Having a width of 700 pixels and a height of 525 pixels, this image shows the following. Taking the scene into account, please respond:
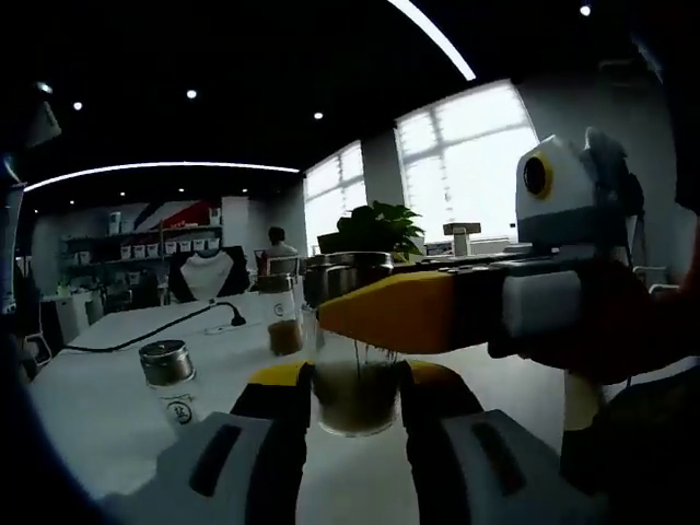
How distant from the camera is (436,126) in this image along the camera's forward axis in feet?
7.589

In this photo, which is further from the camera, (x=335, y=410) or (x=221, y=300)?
(x=221, y=300)

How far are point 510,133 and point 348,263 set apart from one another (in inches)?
102.09

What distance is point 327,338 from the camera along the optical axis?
9.1cm

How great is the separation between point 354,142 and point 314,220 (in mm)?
1663

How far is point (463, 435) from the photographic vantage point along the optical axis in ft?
0.157

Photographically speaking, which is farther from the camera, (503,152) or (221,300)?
(503,152)

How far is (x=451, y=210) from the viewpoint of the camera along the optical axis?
2348 mm

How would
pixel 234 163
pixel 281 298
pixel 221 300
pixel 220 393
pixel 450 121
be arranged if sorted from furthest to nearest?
pixel 234 163 > pixel 450 121 > pixel 221 300 > pixel 281 298 > pixel 220 393

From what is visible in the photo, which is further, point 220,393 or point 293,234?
point 293,234

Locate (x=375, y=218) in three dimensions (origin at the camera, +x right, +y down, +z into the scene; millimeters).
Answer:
(80, -189, 987)

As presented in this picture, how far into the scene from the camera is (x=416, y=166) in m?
2.610

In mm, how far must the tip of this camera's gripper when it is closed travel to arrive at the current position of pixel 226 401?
180

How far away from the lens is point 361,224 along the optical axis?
1.009 meters

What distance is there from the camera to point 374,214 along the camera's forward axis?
39.12 inches

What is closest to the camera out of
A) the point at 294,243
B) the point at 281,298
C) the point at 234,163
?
the point at 281,298

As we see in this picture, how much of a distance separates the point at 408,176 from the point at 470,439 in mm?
2960

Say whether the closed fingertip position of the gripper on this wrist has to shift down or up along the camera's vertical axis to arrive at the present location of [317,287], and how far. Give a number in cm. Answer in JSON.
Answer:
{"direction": "up", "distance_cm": 4.0}

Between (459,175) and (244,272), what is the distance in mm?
2274

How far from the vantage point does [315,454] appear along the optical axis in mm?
122

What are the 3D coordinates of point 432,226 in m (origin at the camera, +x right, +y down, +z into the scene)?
(0.868, -0.401, 2.539)

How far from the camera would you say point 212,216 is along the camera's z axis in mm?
4201

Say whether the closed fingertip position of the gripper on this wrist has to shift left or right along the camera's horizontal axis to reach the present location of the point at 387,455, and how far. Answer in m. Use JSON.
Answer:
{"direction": "right", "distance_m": 0.024}

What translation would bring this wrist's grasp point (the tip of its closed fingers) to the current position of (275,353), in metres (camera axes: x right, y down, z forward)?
(-0.127, 0.094, 0.200)

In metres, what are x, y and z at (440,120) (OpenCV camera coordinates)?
(0.999, -1.698, 2.266)

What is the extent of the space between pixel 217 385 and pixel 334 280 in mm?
251

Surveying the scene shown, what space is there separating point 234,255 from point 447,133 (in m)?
2.513
